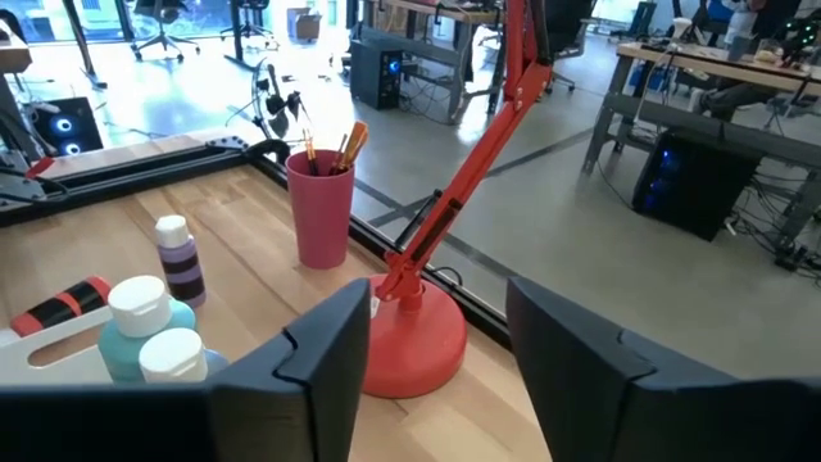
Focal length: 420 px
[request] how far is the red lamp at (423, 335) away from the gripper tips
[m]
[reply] ~0.305 metres
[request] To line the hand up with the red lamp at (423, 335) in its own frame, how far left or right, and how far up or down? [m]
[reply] right by 0.004 metres / down by 0.183 metres
